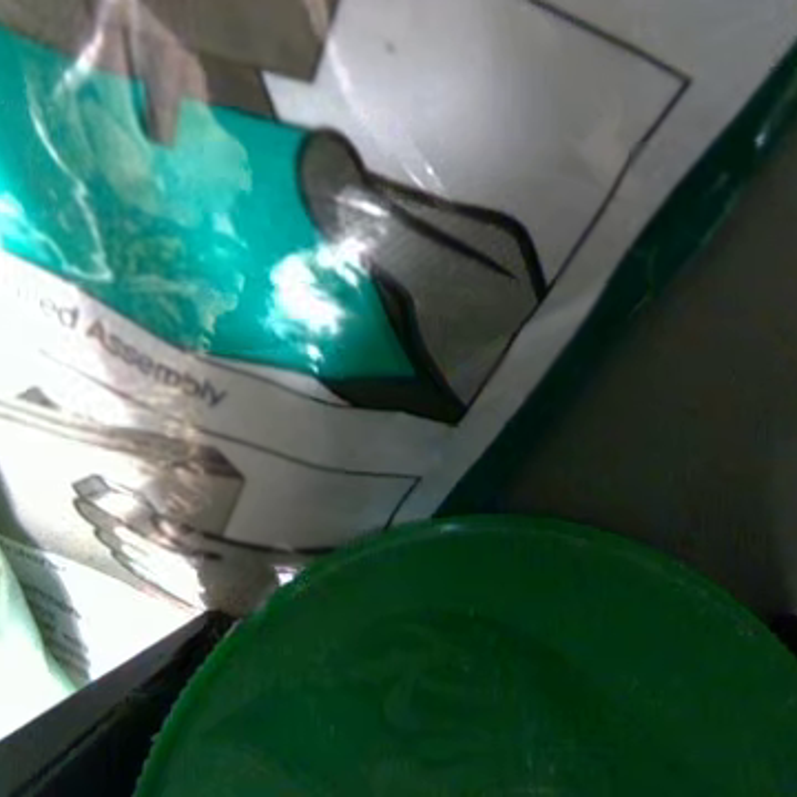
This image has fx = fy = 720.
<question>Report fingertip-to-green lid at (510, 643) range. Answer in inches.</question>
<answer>1.1</answer>
